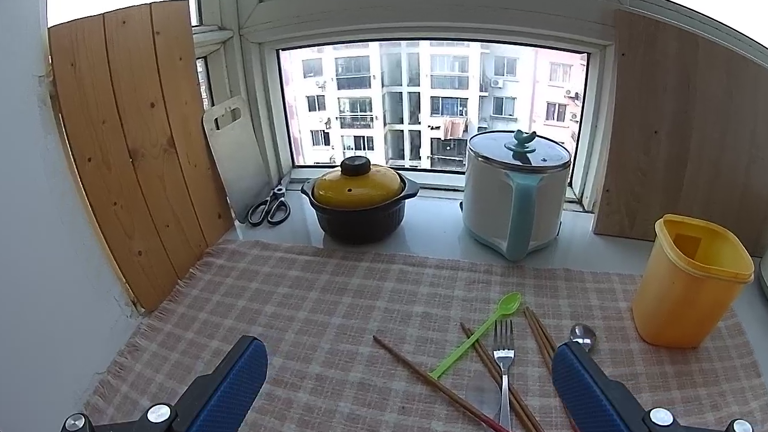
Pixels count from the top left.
Q1. If your gaze crosses the photo side to side and lands on the green plastic spoon seen at (509, 303) earlier than the yellow lid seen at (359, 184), which edge is it heading toward, right or left? Answer in JSON.
A1. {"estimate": "left"}

Q2. Which piece, left or right, would the metal spoon seen at (577, 328) land in if the picture were sliced top to bottom at a point between the metal spoon seen at (577, 328) and the yellow lid? Answer in JSON.
A2. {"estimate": "right"}

Q3. Is the yellow tub seen at (698, 265)'s pixel x-coordinate greater than half the image width? Answer in JSON.
A3. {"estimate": "yes"}

